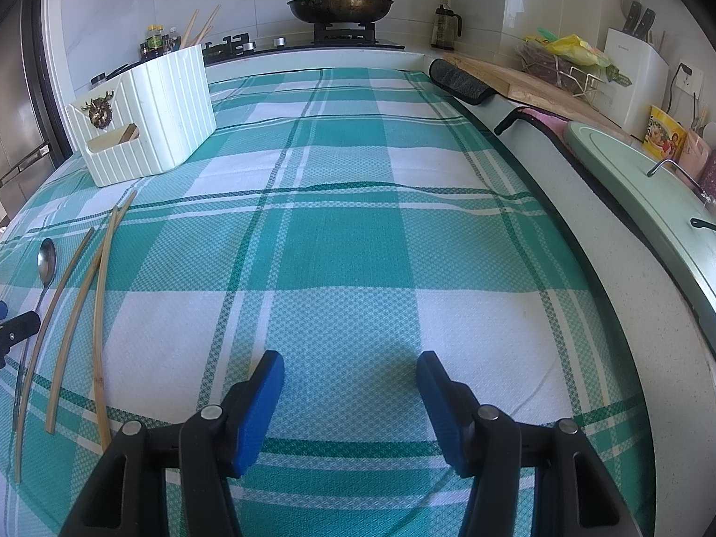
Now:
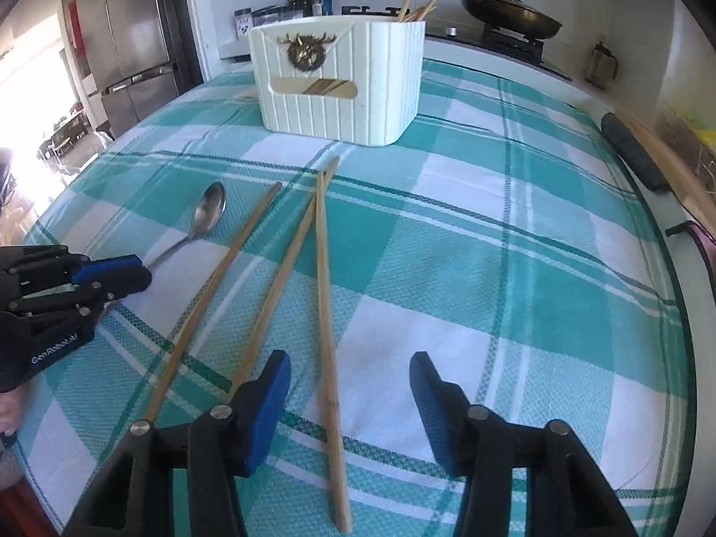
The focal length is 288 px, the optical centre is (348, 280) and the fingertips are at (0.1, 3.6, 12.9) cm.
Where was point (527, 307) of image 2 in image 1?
[275, 254]
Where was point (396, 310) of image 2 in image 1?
[148, 295]
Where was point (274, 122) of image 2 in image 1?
[99, 179]
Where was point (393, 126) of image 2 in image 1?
[179, 149]
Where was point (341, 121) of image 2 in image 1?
[138, 160]
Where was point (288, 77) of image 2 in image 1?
[96, 137]
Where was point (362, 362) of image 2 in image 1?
[122, 344]
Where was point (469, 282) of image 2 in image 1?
[212, 252]
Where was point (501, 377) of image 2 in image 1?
[236, 328]
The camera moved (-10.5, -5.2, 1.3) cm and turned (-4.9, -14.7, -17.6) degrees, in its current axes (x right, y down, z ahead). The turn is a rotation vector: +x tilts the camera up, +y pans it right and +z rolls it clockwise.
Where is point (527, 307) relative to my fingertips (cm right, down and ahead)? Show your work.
In image 1: (275, 254)
Lens distortion: too large to triangulate
Depth ≈ 15.5 cm
Right of the camera ≈ 11.2 cm
Down from the camera ≈ 1.7 cm
From the fingertips = (right, down, depth) − fingertips = (11.2, 1.7, 15.5) − (0.1, 3.6, 12.9) = (11.1, -1.9, 2.6) cm
Between the fingers? no
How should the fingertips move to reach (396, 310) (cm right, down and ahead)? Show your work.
In image 1: (148, 295)
Lens distortion: too large to triangulate
Depth ≈ 15.8 cm
Right of the camera = (x − centre x) × depth ÷ focal length = (396 − 348) × 15.8 ÷ 288 = 2.6 cm
Down from the camera = (y − centre y) × depth ÷ focal length = (310 − 280) × 15.8 ÷ 288 = 1.6 cm
From the fingertips = (right, down, depth) − fingertips = (2.6, 1.6, 15.8) − (0.1, 3.6, 12.9) = (2.5, -2.0, 2.9) cm
Between the fingers? no
